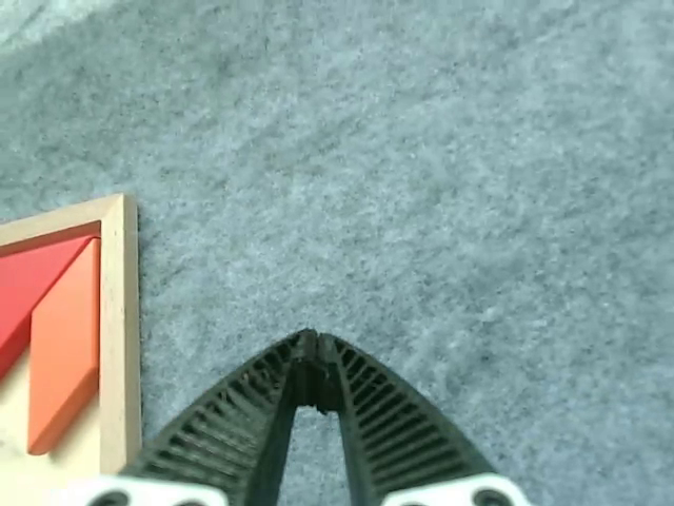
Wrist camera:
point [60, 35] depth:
22 cm
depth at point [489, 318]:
15 cm
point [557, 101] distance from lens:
16 cm
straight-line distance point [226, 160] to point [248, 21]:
7 cm
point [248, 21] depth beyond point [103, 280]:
4 cm
